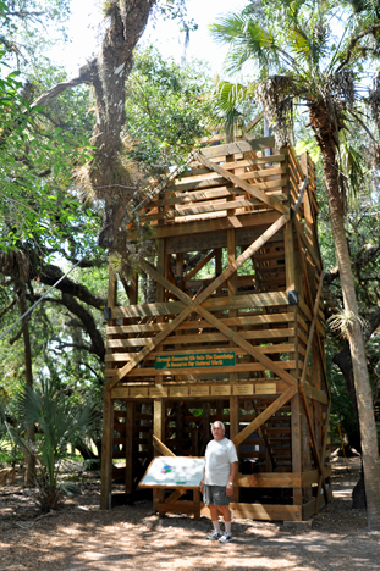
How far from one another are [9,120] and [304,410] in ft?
22.3

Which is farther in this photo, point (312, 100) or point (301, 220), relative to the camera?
point (301, 220)

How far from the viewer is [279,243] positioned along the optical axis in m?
11.6

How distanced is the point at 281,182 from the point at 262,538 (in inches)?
234

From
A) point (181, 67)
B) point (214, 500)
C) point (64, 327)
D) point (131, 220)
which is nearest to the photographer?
point (214, 500)

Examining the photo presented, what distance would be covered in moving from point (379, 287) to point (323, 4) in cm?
1028

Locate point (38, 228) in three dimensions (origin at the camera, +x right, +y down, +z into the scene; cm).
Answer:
(-256, -96, 929)

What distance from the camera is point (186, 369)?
9.88 meters

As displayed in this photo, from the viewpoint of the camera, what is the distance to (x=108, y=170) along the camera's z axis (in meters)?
9.49

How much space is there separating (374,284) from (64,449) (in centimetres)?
1216

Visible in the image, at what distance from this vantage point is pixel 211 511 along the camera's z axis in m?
7.77

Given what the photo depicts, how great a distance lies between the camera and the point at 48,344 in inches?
812

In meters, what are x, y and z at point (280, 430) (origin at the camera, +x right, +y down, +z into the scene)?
(1.86, 2.99, 11.30)

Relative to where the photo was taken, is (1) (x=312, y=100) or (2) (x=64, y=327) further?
(2) (x=64, y=327)

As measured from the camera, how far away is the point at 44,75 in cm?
1472

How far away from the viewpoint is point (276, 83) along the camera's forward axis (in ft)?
29.2

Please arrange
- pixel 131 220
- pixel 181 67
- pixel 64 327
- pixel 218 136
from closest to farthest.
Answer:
pixel 131 220
pixel 218 136
pixel 181 67
pixel 64 327

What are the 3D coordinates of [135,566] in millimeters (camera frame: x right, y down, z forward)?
(-625, 3201, 6156)

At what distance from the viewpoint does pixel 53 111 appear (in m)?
13.2

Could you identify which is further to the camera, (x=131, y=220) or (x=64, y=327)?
(x=64, y=327)

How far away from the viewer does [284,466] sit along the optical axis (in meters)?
12.3

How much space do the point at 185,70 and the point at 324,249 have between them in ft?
25.3

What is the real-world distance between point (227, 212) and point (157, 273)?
1807 mm
